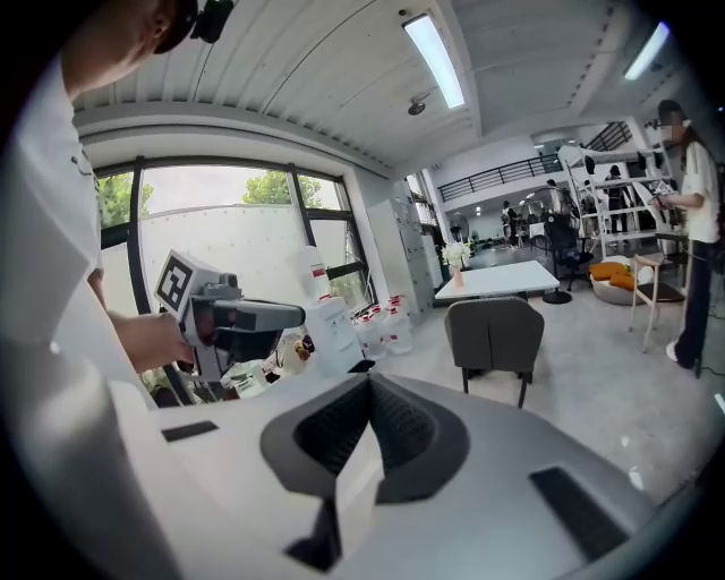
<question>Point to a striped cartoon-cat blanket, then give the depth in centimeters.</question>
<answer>I can't tell, because I don't see any striped cartoon-cat blanket.</answer>
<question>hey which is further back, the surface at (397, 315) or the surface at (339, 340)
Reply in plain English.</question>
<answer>Of the two, the surface at (397, 315) and the surface at (339, 340), the farther is the surface at (397, 315).</answer>
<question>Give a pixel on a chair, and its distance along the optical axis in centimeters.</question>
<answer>(495, 337), 59 centimetres</answer>
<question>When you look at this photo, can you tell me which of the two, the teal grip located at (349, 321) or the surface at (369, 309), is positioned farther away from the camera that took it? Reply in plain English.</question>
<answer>I can't tell, because I don't see any teal grip.</answer>
